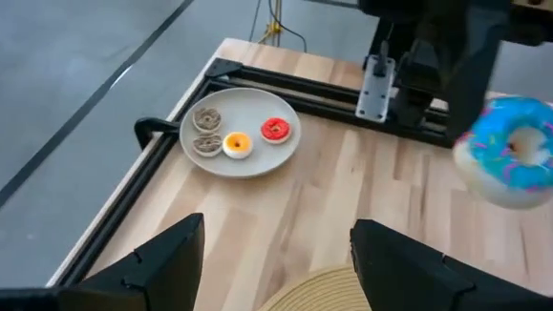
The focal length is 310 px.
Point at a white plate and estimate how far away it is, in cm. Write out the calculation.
Pixel: (246, 106)
Opposite edges: (180, 132), (300, 132)
Apparent span = 300 - 180 = 120 px
True span ≈ 19.7 cm
Distance = focal length · true span / apparent span = 310 · 19.7 / 120 = 50.9 cm
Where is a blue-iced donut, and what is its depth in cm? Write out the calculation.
Pixel: (505, 149)
Opposite edges: (504, 97), (504, 206)
Apparent span = 206 - 97 = 109 px
True span ≈ 4.7 cm
Distance = focal length · true span / apparent span = 310 · 4.7 / 109 = 13.4 cm
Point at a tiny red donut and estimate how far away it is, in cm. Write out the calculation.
Pixel: (274, 128)
Opposite edges: (261, 129), (289, 129)
Apparent span = 289 - 261 = 28 px
True span ≈ 4.8 cm
Distance = focal length · true span / apparent span = 310 · 4.8 / 28 = 53.1 cm
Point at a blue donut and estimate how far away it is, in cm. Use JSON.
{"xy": [514, 113], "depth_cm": 12.8}
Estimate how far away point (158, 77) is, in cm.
197.8
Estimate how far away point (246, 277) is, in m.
0.401
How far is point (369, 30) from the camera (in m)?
2.262
